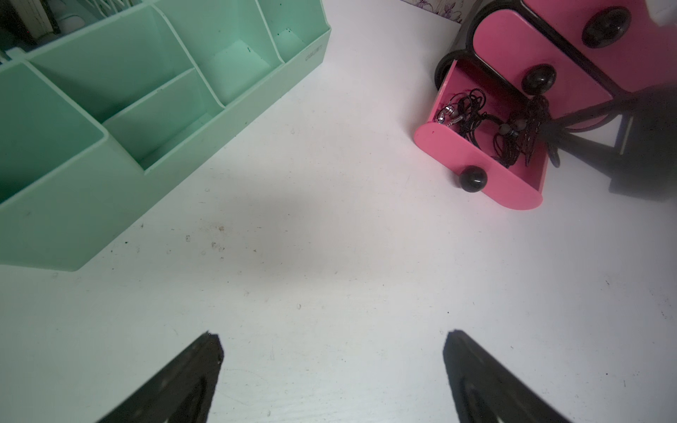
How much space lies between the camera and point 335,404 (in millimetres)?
203

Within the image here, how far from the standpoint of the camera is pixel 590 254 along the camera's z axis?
0.354 meters

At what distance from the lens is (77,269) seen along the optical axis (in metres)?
0.177

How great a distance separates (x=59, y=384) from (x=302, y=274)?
17.7 cm

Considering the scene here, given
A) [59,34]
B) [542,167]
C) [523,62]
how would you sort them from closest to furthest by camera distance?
1. [59,34]
2. [523,62]
3. [542,167]

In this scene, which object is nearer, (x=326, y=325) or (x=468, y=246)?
(x=326, y=325)

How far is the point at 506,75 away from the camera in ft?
0.958

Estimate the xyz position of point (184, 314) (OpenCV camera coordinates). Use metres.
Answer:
(-0.121, 0.080, 0.191)

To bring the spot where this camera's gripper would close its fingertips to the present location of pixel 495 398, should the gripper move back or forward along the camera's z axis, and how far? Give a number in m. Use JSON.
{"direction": "back", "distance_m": 0.027}

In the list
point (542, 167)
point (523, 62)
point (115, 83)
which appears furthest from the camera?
point (542, 167)

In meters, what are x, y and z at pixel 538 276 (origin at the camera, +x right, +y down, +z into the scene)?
(0.269, 0.083, 0.312)

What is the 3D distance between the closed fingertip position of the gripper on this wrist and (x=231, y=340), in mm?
141

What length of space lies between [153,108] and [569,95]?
1.362ft

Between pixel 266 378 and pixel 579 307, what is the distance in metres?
0.403

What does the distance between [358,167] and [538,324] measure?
0.284 m

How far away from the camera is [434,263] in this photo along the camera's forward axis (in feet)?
0.893

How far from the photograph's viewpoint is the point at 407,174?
29.9cm

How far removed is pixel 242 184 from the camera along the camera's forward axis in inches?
9.23

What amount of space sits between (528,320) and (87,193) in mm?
430

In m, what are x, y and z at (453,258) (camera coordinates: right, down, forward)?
(0.141, 0.055, 0.282)

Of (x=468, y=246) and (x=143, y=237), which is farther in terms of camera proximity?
(x=468, y=246)

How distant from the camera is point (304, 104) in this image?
0.284 metres

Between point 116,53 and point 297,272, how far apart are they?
8.09 inches

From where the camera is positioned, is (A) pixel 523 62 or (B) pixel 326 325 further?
(A) pixel 523 62

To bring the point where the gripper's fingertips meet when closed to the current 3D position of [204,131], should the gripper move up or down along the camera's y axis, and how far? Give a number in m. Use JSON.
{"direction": "up", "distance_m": 0.111}

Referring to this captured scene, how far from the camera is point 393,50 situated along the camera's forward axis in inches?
14.22

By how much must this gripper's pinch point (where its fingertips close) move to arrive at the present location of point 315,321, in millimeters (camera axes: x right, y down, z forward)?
(-18, 46, 122)
